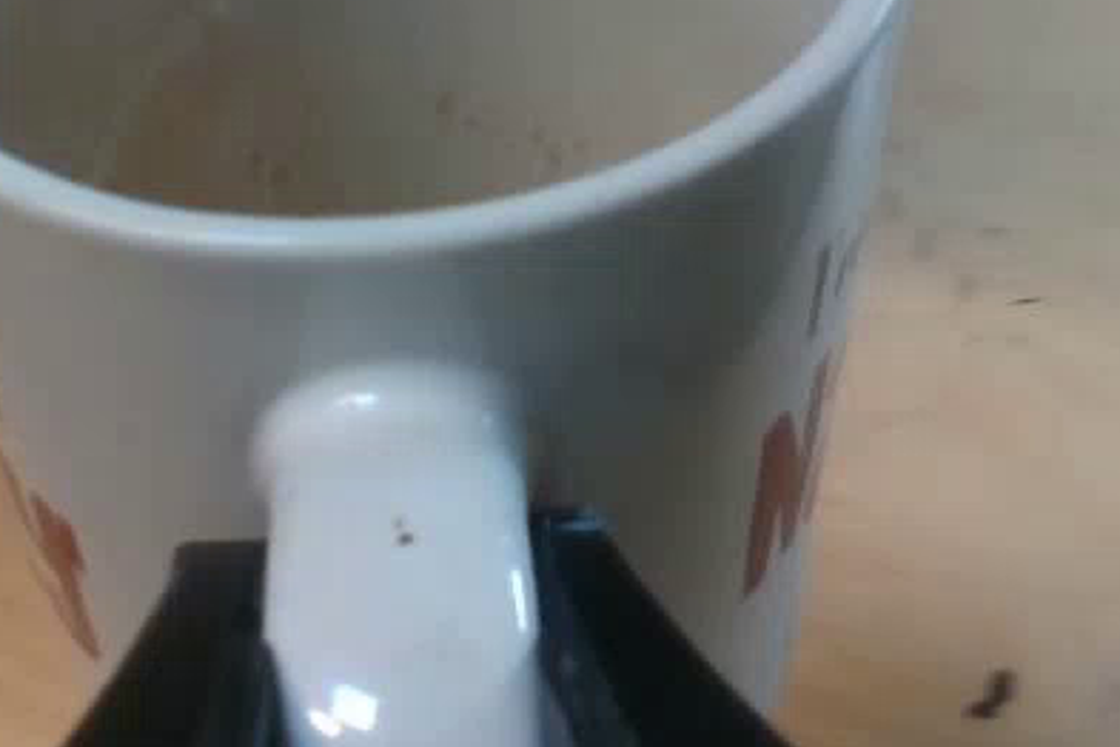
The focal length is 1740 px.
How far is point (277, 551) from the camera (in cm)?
10.3
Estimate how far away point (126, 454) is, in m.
0.126
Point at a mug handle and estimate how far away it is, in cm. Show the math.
Position in the image: (397, 600)
Opposite edges: (272, 649), (537, 632)
Size in the image = √((537 − 272)² + (649 − 632)²) = 266 px
True size ≈ 1.5 cm
Depth = focal length × true size / size in the image = 1740 × 1.5 / 266 = 9.8 cm
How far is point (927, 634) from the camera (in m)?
0.366
